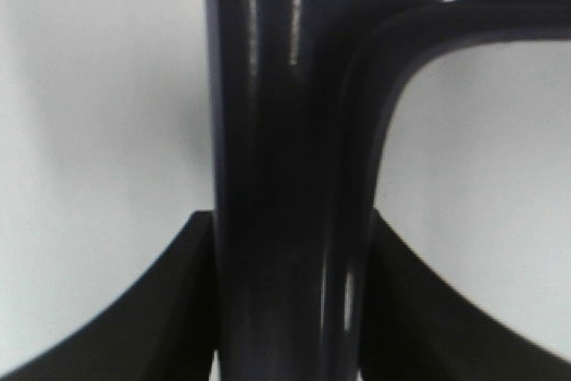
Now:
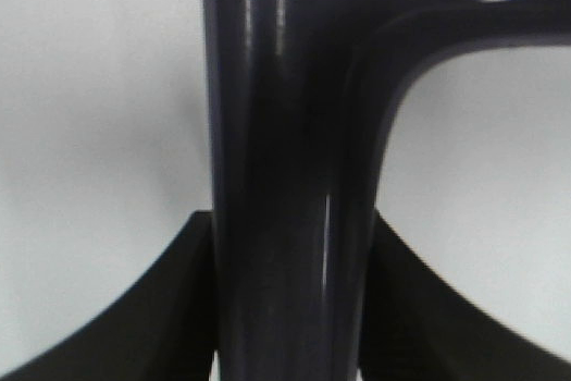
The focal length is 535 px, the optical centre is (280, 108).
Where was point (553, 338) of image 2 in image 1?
out of view
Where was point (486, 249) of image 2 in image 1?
out of view
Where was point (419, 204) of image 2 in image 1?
[540, 165]
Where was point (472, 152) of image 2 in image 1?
out of view
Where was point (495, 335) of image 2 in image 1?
on the gripper
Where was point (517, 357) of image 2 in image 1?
on the gripper
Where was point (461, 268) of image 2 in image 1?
out of view
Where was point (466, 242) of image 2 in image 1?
out of view
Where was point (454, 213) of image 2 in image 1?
out of view
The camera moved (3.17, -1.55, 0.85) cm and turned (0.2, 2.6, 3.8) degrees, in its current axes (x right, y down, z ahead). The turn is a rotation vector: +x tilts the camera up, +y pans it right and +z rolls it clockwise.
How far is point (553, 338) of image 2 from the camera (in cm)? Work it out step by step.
Match in image 1: out of view, so can't triangulate
Depth by eye ≈ 18.1 cm
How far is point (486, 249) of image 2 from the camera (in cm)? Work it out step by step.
Match in image 1: out of view, so can't triangulate
Depth by eye ≈ 16.8 cm
